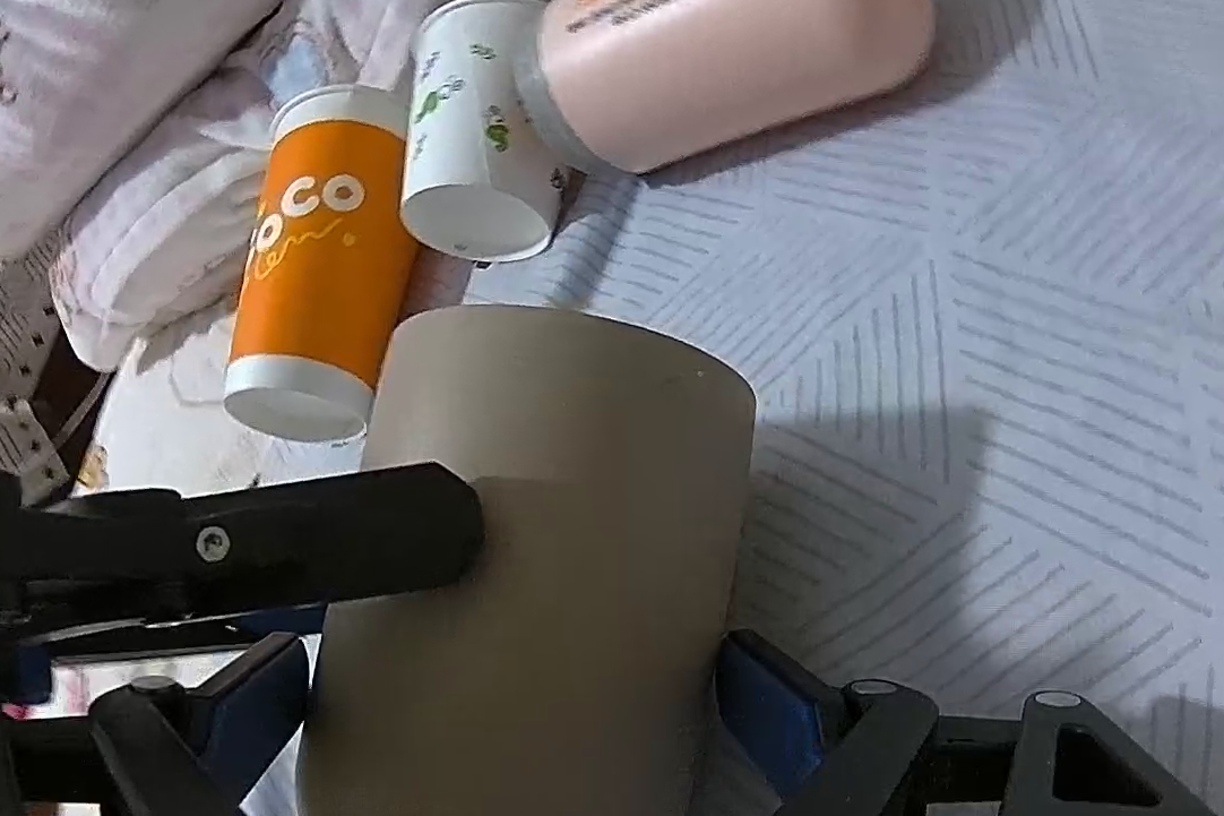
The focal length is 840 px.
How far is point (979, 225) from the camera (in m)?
0.166
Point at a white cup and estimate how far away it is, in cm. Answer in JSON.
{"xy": [479, 183], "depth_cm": 26.0}
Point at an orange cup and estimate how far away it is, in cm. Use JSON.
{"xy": [328, 265], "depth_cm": 31.6}
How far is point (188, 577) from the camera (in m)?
0.109
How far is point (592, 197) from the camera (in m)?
0.277
